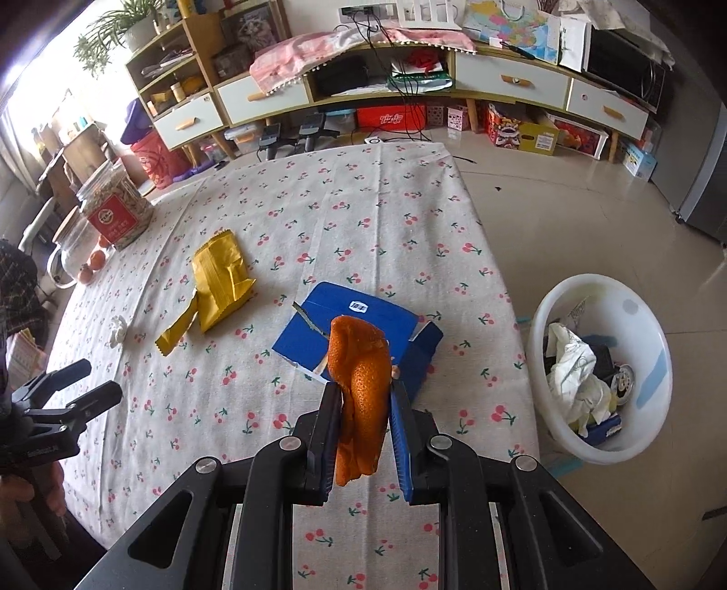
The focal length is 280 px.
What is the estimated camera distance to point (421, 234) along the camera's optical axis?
0.253 metres

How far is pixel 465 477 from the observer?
0.201ft

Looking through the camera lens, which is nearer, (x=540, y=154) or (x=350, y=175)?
(x=350, y=175)

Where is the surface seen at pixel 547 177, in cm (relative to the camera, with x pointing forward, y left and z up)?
(75.2, -65.1, 51.0)

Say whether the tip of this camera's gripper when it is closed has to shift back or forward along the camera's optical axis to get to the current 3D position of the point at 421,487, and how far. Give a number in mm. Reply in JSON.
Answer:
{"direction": "back", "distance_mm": 66}

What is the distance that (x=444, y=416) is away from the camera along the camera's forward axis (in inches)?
6.96

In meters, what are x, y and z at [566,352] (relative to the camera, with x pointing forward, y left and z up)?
(0.203, -0.180, -0.030)

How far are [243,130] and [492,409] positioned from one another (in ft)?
4.389

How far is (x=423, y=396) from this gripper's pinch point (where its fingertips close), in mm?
68

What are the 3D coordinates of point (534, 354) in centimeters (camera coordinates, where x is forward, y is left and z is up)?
(19.8, -13.8, -2.9)

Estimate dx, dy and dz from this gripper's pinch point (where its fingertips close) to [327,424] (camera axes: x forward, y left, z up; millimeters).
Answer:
(-42, 13, 2)

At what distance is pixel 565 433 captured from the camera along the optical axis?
16.4cm

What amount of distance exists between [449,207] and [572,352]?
0.192 metres

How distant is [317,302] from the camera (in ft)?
0.694

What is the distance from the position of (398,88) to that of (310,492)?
3.643ft

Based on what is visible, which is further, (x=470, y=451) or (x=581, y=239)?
(x=581, y=239)

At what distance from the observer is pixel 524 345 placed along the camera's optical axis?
206 mm

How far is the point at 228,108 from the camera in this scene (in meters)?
0.813

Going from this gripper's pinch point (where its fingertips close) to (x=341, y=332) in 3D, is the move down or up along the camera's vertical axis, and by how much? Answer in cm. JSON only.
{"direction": "up", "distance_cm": 3.1}

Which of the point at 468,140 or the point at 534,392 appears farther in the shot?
the point at 468,140

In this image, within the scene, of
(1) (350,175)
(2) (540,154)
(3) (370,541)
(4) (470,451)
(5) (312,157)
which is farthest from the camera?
(2) (540,154)

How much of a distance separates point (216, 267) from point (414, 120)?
1.079 meters

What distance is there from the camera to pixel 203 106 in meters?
0.772

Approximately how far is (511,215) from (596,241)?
294 mm

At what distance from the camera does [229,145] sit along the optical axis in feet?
3.378

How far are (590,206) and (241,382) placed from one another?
3.530ft

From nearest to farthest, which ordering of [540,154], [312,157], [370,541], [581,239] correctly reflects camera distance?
[370,541] → [312,157] → [581,239] → [540,154]
